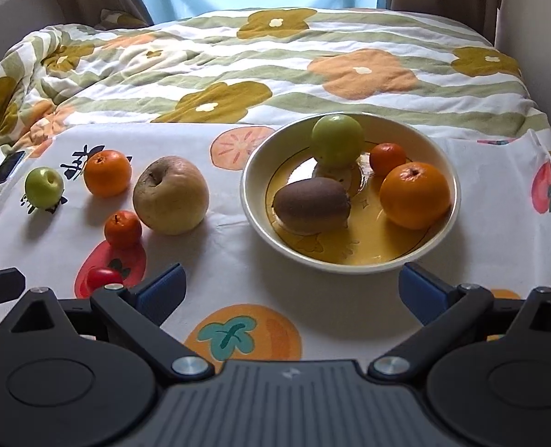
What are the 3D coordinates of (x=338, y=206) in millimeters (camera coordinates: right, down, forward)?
(52, -14, 279)

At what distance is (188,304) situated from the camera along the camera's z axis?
10.95 inches

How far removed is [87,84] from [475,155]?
1181 mm

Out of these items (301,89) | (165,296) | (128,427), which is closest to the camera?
(128,427)

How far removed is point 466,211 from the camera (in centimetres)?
29.7

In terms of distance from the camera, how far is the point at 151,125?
45.9 centimetres

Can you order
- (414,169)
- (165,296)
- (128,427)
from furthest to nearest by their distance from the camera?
(414,169), (165,296), (128,427)

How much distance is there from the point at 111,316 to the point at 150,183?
0.784 ft

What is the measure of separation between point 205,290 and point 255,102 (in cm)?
59.1

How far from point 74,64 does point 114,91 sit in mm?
327

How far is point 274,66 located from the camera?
0.856 meters

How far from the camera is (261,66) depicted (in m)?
0.865

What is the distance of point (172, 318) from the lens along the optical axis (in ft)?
0.885

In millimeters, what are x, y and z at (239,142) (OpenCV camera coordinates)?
(-44, -97, 402)

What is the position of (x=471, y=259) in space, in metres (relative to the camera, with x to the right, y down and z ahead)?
(0.171, 0.036, 0.266)

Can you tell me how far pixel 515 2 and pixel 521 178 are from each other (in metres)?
1.117

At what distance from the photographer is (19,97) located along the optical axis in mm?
852

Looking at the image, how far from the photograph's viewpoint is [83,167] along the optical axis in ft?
1.357

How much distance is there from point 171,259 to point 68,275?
11.9 centimetres

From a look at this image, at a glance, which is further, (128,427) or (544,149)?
(544,149)

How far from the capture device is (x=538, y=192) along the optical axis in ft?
0.921

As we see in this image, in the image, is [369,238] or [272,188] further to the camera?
[272,188]

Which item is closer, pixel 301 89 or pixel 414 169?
pixel 414 169
